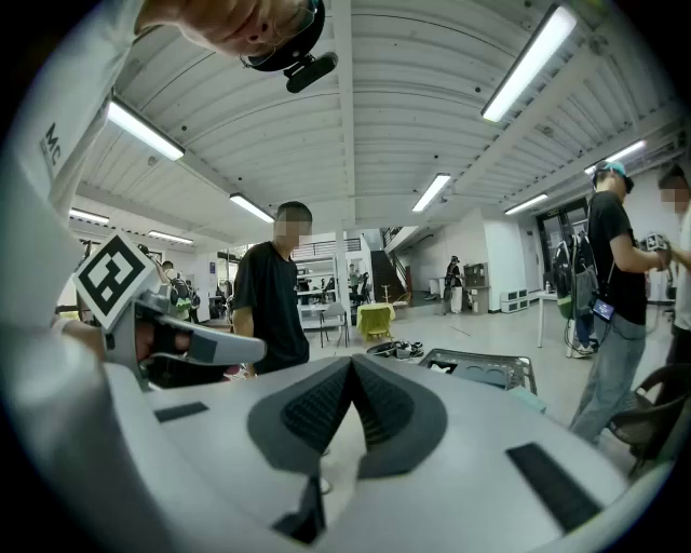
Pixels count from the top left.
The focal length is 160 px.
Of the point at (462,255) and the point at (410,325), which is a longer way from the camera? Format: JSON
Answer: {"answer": "point at (462,255)"}
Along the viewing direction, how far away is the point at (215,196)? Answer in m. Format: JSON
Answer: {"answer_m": 2.28}
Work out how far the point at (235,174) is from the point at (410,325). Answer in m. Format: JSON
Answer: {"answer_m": 4.51}
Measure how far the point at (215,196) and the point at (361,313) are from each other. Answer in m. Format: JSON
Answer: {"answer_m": 3.39}
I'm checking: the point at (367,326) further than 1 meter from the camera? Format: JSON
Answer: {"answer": true}
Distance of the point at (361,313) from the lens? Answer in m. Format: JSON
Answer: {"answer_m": 2.74}
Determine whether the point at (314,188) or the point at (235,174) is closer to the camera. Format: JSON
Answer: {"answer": "point at (235,174)"}
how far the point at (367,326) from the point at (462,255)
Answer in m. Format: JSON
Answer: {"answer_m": 3.72}
